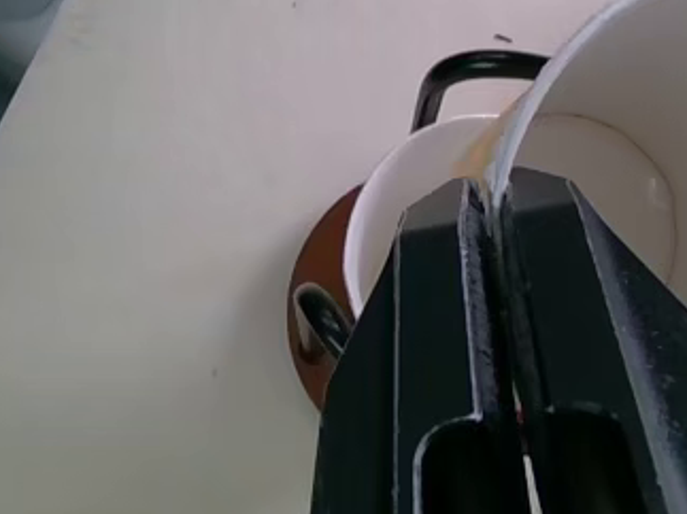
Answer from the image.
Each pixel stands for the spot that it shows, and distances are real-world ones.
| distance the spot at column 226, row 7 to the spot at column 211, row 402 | 13.7 cm |
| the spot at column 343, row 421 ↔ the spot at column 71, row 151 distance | 24.1 cm |
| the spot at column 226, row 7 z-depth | 29.9 cm |
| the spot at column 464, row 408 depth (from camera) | 6.3 cm |
